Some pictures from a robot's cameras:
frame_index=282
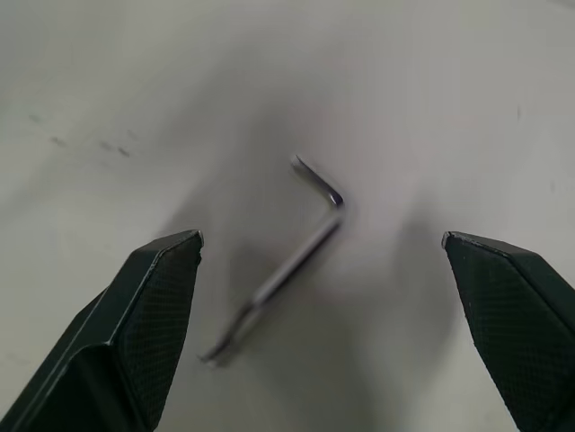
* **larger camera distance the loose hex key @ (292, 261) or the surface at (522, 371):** The loose hex key @ (292, 261)
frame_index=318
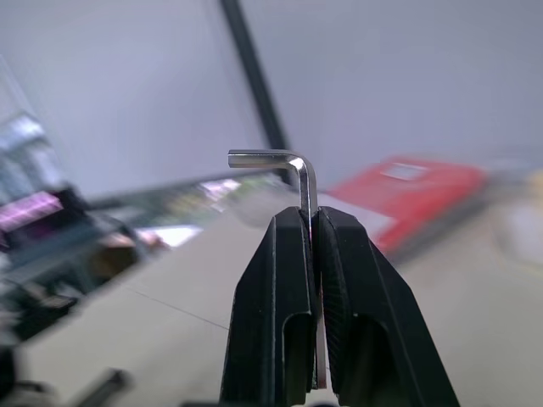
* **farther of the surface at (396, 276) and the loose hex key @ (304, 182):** The loose hex key @ (304, 182)
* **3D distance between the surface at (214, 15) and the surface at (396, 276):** 91.9 cm
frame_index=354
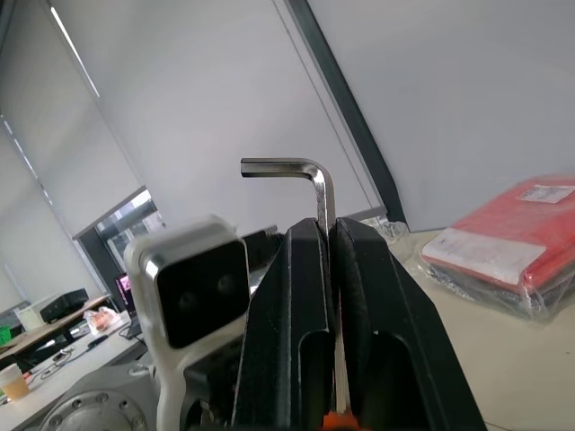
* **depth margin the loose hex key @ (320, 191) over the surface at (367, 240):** 2.0 cm
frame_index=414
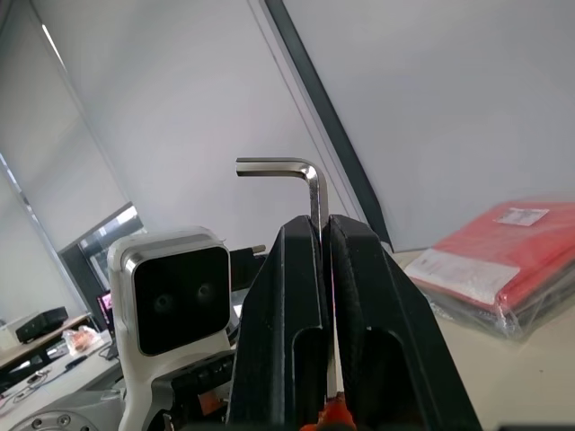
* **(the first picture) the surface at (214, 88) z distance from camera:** 13.2 cm
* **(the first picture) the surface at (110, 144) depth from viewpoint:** 12.3 cm
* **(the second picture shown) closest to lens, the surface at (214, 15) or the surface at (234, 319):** The surface at (234, 319)
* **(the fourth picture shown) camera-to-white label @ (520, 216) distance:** 46.5 cm
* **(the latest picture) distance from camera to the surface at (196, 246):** 15.0 cm
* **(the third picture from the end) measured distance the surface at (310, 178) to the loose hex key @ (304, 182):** 0.2 cm
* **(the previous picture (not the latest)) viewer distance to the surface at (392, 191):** 90.9 cm
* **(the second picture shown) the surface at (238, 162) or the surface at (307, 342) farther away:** The surface at (238, 162)
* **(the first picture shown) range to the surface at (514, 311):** 7.0 cm
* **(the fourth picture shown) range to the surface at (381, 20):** 76.8 cm
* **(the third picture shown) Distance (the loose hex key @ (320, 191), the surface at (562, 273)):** 34.8 cm
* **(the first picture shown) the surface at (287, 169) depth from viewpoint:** 12.2 cm
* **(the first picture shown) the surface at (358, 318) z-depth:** 10.5 cm
